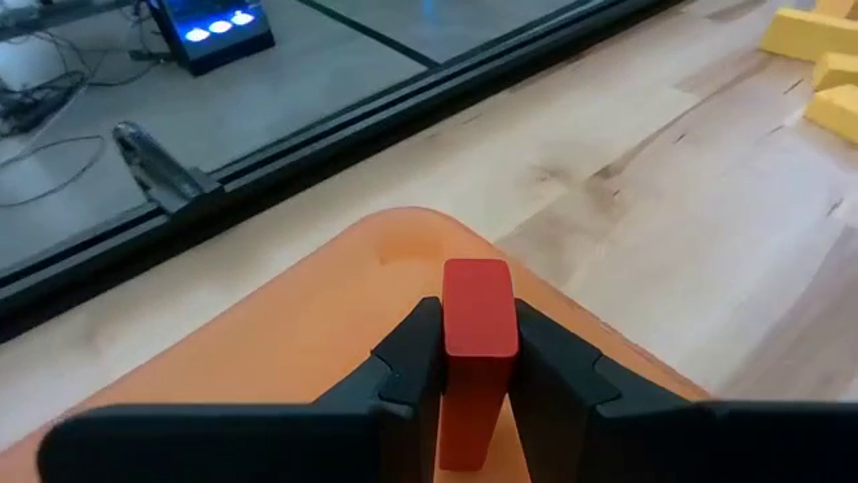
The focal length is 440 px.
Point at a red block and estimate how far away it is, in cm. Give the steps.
Location: (477, 352)
Edges: (448, 364), (514, 366)
Apparent size = √((514 − 448)² + (366 − 364)²) = 66 px
Actual size ≈ 1.3 cm
Distance = focal length × actual size / apparent size = 440 × 1.3 / 66 = 8.7 cm
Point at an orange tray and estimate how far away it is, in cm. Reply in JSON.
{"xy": [268, 334], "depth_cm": 17.6}
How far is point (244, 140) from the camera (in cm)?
179.2
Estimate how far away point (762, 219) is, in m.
0.206
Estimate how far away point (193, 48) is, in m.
2.136
